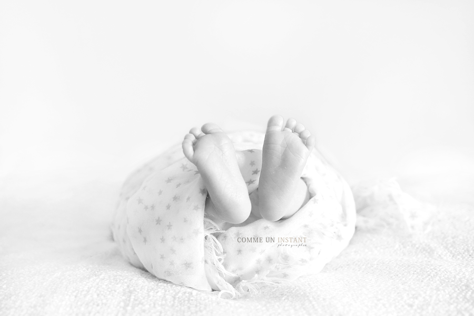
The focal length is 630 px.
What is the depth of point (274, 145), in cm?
45.4
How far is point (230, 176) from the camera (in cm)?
44.1
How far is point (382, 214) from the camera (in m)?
0.58
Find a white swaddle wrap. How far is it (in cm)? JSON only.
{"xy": [236, 250], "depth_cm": 47.4}
